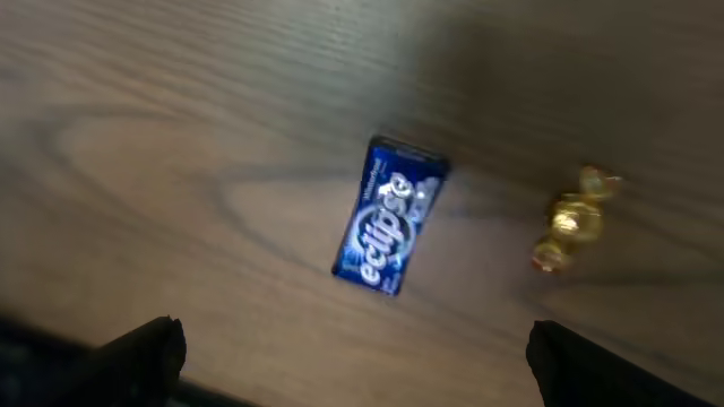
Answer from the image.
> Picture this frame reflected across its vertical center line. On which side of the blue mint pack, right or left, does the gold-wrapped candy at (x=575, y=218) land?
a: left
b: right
a
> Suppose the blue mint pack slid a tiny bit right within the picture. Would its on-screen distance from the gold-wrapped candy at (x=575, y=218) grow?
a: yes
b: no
b
